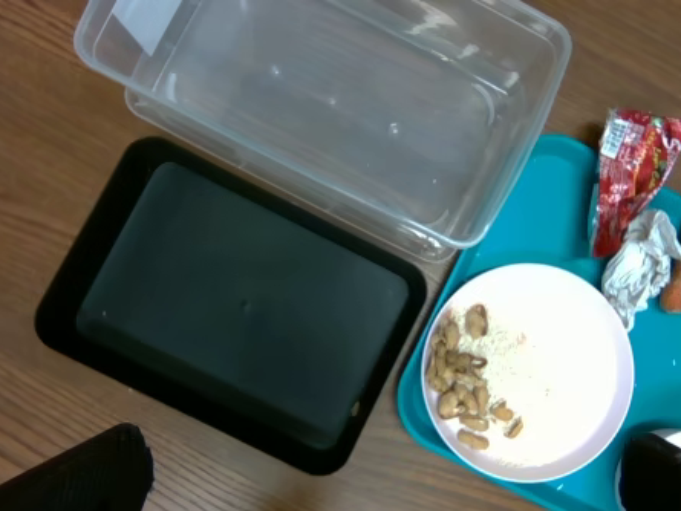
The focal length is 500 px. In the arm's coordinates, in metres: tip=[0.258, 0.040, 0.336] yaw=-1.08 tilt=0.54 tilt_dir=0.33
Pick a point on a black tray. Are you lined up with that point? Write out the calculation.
Black tray: pixel (221, 299)
Where the gripper would land: (346, 344)
Offset right in the image ≈ -0.109 m
Offset up in the image ≈ 0.038 m
Image right, in the arm's axes = (cos(yaw), sin(yaw)) = (cos(-1.08), sin(-1.08)) = (0.471, -0.882)
Image up, in the arm's axes = (-sin(yaw), cos(yaw)) = (0.882, 0.471)
Move = offset right × image right + offset up × image up = -0.109 × (0.471, -0.882) + 0.038 × (0.882, 0.471) = (-0.018, 0.114) m
Goal = tip + move = (0.258, 0.040) + (-0.018, 0.114) = (0.240, 0.154) m
Length of the move = √((-0.018)² + 0.114²) = 0.115 m
Lined up (within 0.02 m)? 0.115 ≥ 0.02, so no
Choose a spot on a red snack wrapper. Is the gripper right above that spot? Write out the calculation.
Red snack wrapper: pixel (641, 143)
Where the gripper would land: (346, 344)
Offset right in the image ≈ 0.249 m
Offset up in the image ≈ 0.175 m
Image right, in the arm's axes = (cos(yaw), sin(yaw)) = (cos(-1.08), sin(-1.08)) = (0.471, -0.882)
Image up, in the arm's axes = (-sin(yaw), cos(yaw)) = (0.882, 0.471)
Move = offset right × image right + offset up × image up = 0.249 × (0.471, -0.882) + 0.175 × (0.882, 0.471) = (0.272, -0.137) m
Goal = tip + move = (0.258, 0.040) + (0.272, -0.137) = (0.530, -0.097) m
Length of the move = √(0.272² + (-0.137)²) = 0.305 m
Lined up (within 0.02 m)? 0.305 ≥ 0.02, so no
